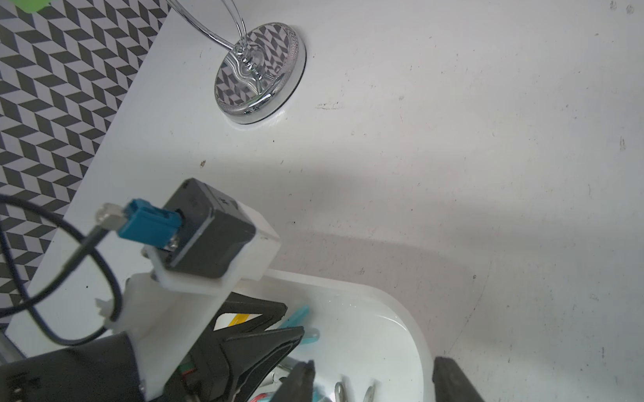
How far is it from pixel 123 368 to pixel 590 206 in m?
0.302

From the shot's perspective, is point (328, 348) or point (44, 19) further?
point (44, 19)

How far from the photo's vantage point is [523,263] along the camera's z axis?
17.9 centimetres

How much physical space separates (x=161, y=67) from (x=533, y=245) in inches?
24.30

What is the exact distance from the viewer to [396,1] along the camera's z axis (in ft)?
1.081

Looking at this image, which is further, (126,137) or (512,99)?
(126,137)

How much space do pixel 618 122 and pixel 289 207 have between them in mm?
290

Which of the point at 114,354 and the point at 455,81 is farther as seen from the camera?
the point at 455,81

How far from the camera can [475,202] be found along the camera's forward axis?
0.684 ft

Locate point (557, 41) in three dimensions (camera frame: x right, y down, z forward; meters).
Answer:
(0.214, -0.136, 0.225)

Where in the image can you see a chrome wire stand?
(260, 71)

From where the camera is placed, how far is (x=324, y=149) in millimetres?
297

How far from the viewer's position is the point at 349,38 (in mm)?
342

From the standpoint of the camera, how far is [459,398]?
0.064 metres

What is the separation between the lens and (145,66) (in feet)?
1.800

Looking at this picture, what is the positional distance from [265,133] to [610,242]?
1.127ft

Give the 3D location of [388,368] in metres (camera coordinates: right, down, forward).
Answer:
(0.052, 0.122, 0.194)

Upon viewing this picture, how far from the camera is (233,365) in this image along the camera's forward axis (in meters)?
0.159
